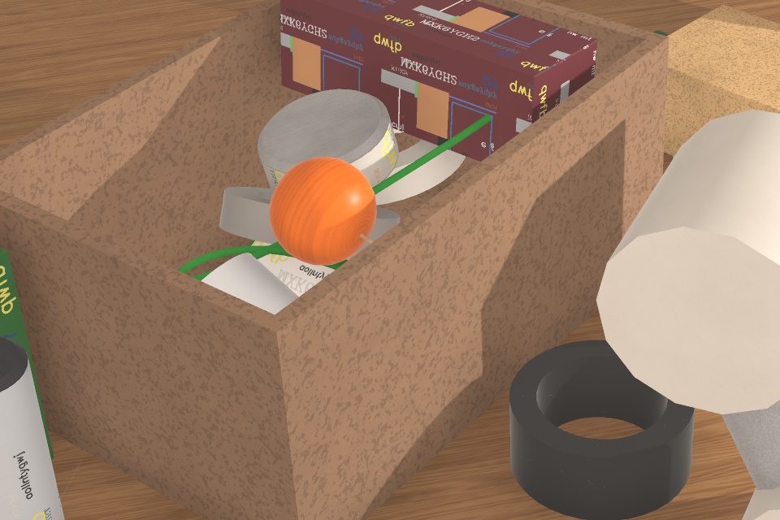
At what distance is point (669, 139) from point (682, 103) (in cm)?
3.6

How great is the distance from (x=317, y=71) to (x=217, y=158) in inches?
3.70

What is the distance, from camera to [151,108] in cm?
107.9

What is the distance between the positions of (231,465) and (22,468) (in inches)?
4.49

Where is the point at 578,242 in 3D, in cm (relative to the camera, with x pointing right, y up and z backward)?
(12.0, 1.1, -106.6)

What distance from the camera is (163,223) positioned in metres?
1.126

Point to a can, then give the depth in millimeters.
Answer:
(331, 134), 1031 millimeters

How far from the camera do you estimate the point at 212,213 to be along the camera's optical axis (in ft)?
3.816

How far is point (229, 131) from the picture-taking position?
1.149 meters

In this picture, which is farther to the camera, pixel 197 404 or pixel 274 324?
pixel 197 404

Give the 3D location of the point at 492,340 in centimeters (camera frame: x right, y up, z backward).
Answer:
(6.3, -4.9, -101.9)

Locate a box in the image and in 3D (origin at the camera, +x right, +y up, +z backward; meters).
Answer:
(436,63), at (0.029, 0.124, -1.052)

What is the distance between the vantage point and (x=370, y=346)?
0.910 meters

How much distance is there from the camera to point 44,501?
3.053 ft

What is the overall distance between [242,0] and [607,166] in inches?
22.80

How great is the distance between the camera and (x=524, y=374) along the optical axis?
3.257 ft

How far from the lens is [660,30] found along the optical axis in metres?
1.447

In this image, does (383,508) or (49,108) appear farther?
(49,108)
